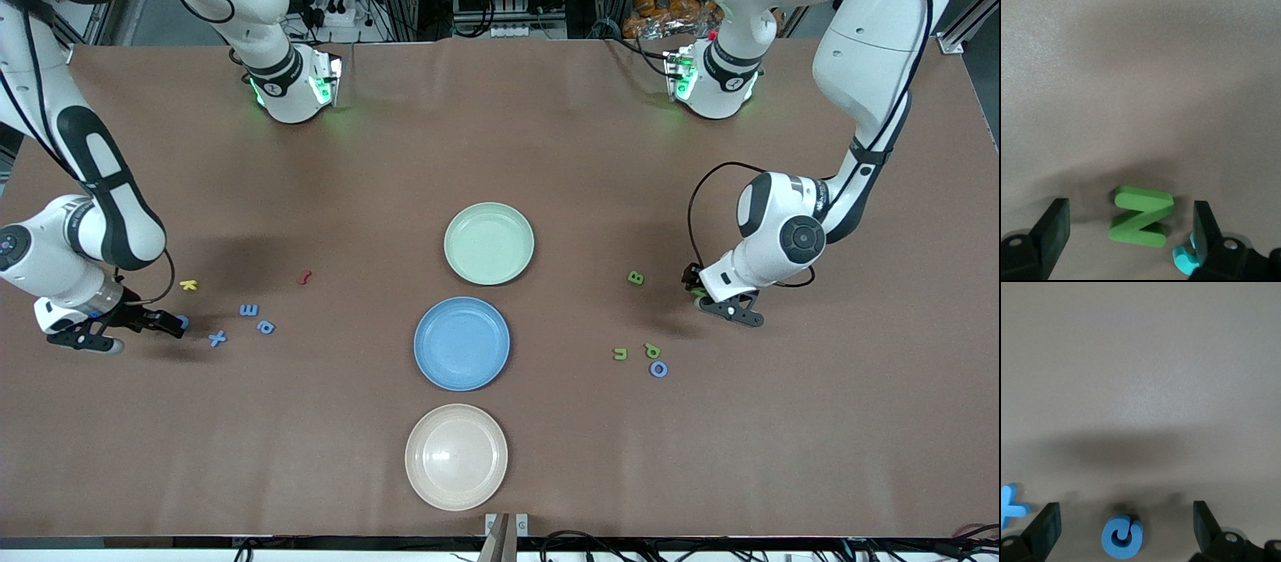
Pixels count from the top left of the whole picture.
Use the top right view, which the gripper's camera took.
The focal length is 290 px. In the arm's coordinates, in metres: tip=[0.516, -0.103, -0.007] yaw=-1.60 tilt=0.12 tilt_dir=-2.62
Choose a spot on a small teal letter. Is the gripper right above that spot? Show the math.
Small teal letter: at (1185, 256)
Spot straight below the gripper: (1131, 220)
Error right in the picture ≈ 0.030 m
Error up in the picture ≈ -0.018 m
Picture right, in the arm's axes = (cos(yaw), sin(yaw)) = (cos(-1.60), sin(-1.60)) = (-0.029, -1.000)
Picture up, in the arm's axes = (-sin(yaw), cos(yaw)) = (1.000, -0.029)
Move = error right × picture right + error up × picture up = 0.030 × (-0.029, -1.000) + (-0.018) × (1.000, -0.029) = (-0.019, -0.029) m
Goal = tip + move = (0.516, -0.103) + (-0.019, -0.029) = (0.497, -0.132) m
Distance to move = √((-0.019)² + (-0.029)²) = 0.035 m
Lined up (within 0.02 m)? 0.035 ≥ 0.02, so no
